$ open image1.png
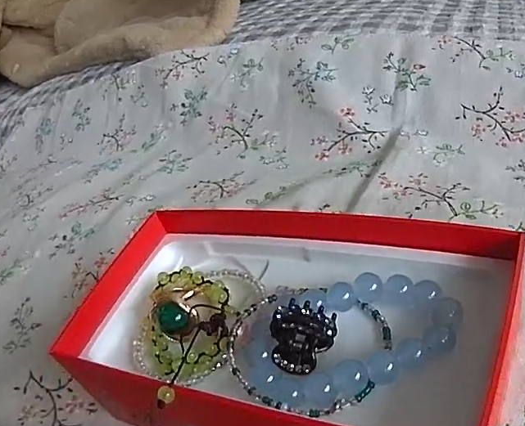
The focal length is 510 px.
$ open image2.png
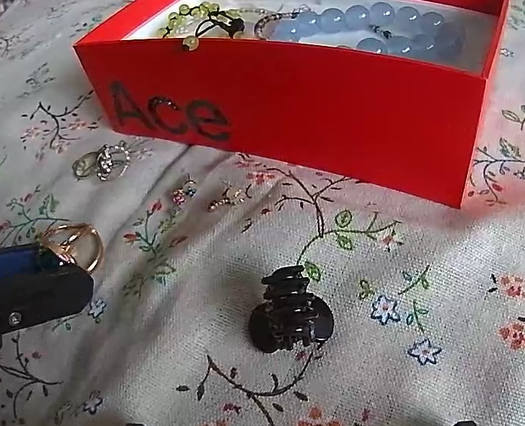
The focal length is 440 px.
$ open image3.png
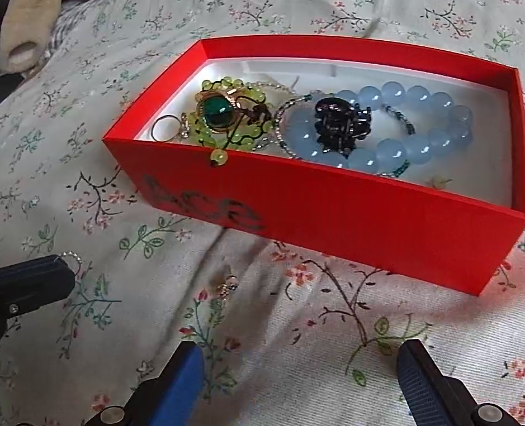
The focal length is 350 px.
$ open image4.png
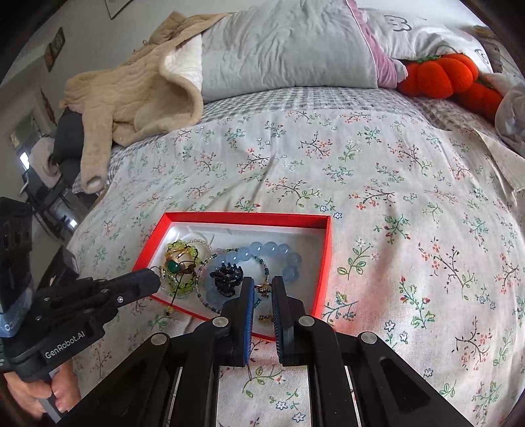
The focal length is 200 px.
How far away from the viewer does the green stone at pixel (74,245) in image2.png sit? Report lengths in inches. I'd estimate 6.8 inches.
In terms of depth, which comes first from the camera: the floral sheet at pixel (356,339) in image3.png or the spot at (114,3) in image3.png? The floral sheet at pixel (356,339) in image3.png.
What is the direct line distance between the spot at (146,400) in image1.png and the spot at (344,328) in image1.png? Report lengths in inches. Somewhere around 3.2 inches.
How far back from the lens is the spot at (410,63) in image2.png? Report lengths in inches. Approximately 4.8 inches.
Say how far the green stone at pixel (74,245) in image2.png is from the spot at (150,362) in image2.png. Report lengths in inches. 2.9 inches or so.
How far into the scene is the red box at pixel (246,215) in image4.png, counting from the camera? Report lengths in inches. Somewhere near 6.7 inches.
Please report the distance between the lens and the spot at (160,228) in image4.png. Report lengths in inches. I'd estimate 8.0 inches.
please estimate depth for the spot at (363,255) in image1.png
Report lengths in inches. The spot at (363,255) in image1.png sits about 7.9 inches away.
